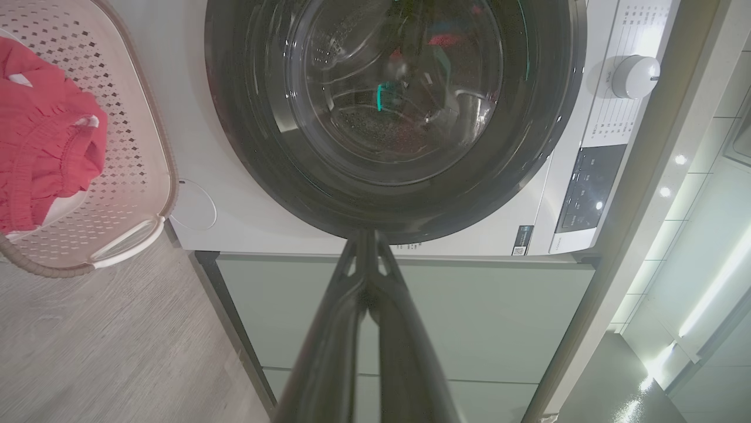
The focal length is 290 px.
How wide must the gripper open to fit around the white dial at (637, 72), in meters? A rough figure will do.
0.06 m

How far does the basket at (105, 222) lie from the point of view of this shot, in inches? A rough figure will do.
16 in

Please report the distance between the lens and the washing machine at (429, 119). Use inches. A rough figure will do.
18 in

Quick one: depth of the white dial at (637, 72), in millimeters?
372 mm

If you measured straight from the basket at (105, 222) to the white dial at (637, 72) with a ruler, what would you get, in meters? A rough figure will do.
0.77 m

